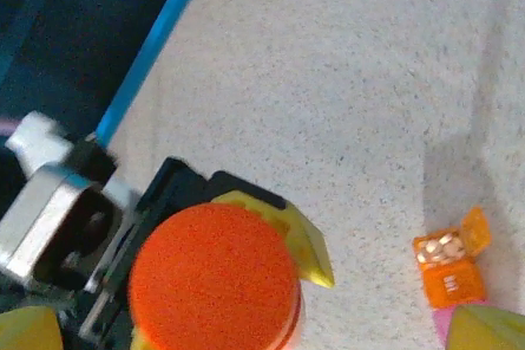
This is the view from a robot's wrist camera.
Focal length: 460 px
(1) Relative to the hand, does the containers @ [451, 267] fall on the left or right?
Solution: right
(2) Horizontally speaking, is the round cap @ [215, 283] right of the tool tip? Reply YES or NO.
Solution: NO
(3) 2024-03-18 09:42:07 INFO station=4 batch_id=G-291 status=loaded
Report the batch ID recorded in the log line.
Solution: The batch ID is G-291.
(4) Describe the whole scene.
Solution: A round orange-red object is held close to the camera by a gripper with yellow and black parts, above a pale speckled surface. A small open orange container with light-coloured pieces inside lies to the right, next to something pink. A dark area with a blue edge fills the upper left corner.
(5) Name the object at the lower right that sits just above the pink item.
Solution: A small open orange pill box
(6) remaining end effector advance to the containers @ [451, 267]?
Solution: 21.0 cm
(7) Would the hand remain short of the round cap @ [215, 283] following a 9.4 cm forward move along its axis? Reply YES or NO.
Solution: NO
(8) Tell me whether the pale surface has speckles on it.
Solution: Yes, it is speckled
